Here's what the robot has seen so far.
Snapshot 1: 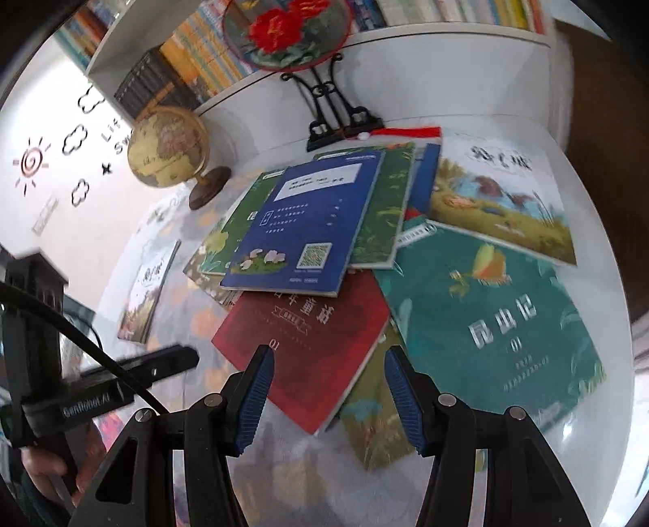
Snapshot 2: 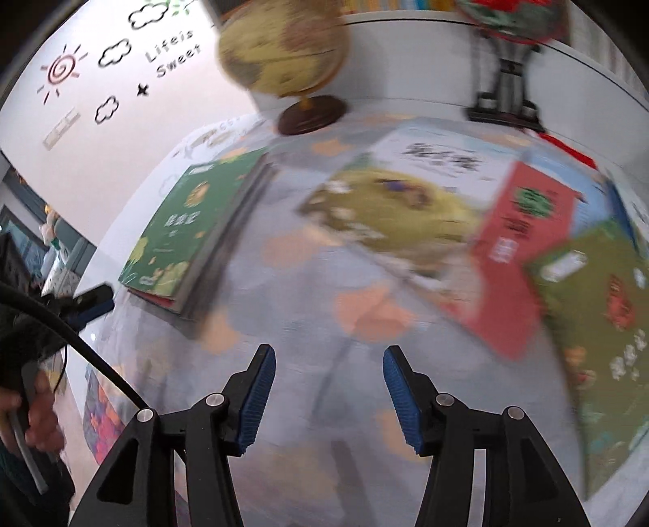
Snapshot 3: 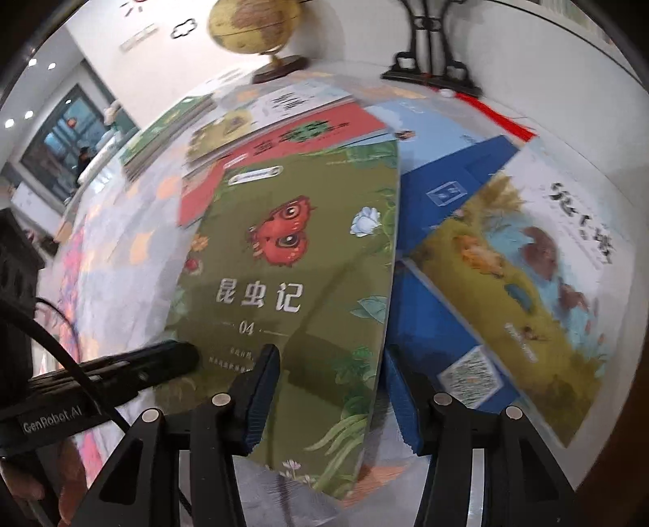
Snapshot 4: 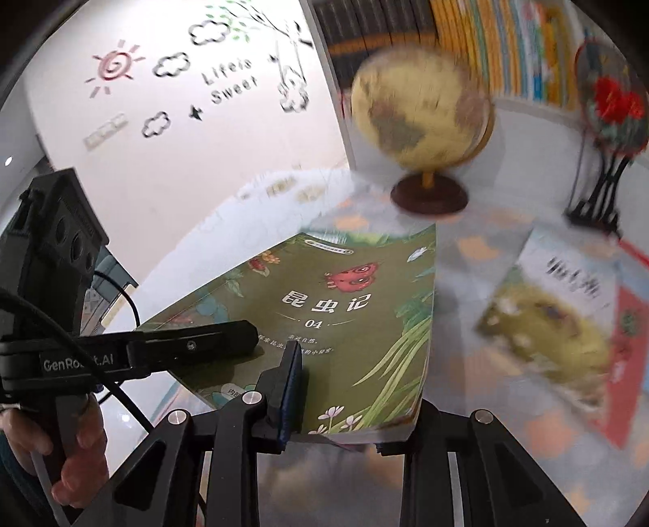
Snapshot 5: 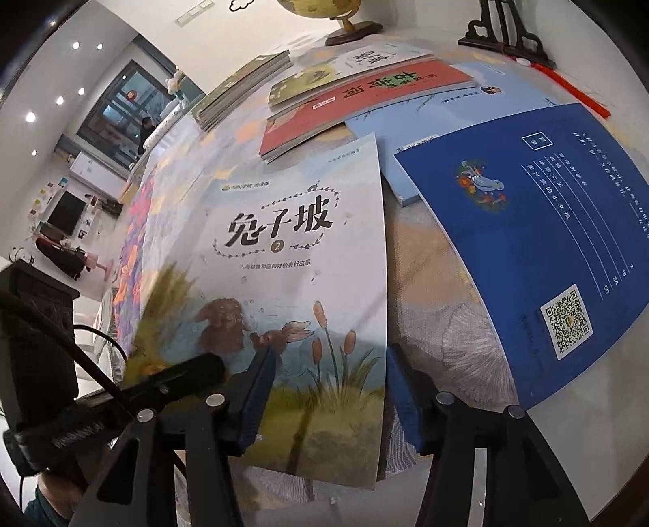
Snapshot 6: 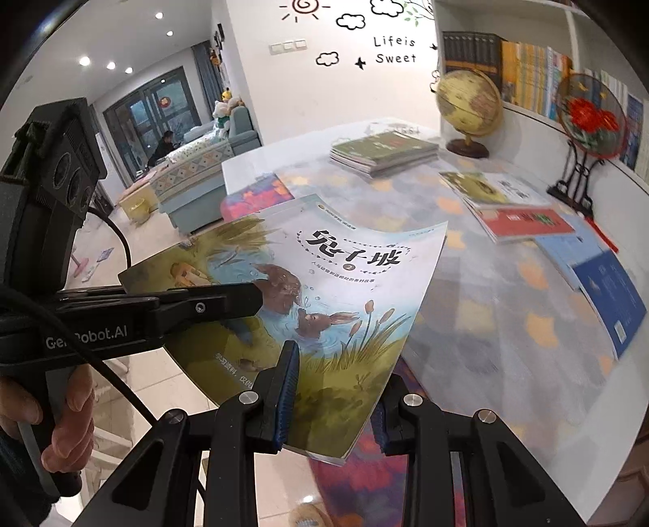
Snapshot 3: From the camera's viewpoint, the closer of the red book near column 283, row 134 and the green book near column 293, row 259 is the green book.
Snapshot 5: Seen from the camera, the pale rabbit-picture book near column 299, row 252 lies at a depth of 15.2 centimetres.
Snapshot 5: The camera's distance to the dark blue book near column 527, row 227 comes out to 9.6 centimetres.
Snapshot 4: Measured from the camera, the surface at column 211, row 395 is 10.9 centimetres away.
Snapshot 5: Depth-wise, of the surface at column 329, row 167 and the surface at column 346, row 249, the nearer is the surface at column 346, row 249.
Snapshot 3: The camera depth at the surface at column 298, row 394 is 11.7 centimetres.
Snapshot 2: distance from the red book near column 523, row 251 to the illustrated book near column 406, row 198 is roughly 12.1 centimetres
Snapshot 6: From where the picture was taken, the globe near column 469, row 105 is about 41.9 centimetres away.
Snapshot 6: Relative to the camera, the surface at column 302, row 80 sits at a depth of 128.5 centimetres.
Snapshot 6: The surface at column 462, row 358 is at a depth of 21.0 centimetres.
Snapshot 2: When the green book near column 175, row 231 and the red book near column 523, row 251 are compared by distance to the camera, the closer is the red book.
